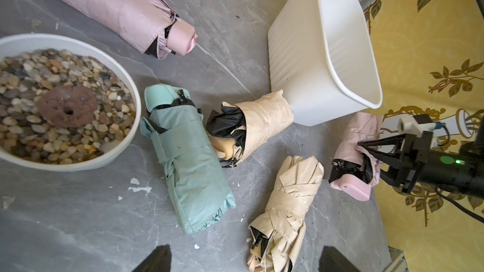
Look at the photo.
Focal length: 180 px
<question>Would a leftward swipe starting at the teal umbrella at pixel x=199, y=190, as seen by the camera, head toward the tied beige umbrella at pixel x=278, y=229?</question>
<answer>no</answer>
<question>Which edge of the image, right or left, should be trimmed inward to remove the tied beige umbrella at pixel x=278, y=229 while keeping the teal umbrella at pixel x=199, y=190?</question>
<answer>right</answer>
